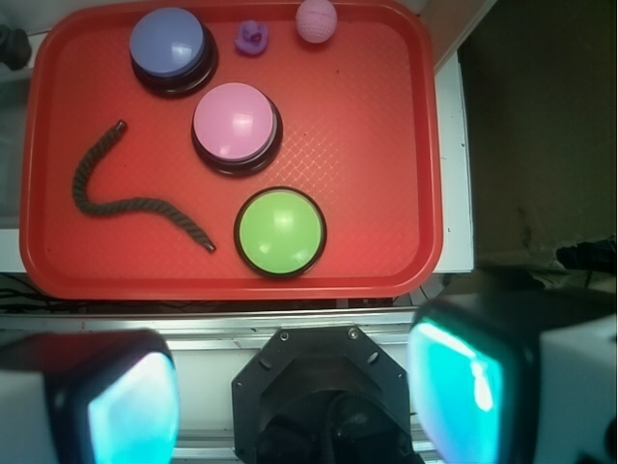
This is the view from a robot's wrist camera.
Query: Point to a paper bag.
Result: not in frame
Query: How far away from the viewer does the spot at column 489, row 218 sit? Answer in inches.
Result: 12.5 inches
Query: What is the direct line distance between the spot at column 238, row 39 and the green button at column 279, row 232? Answer in inches.
Result: 7.9 inches
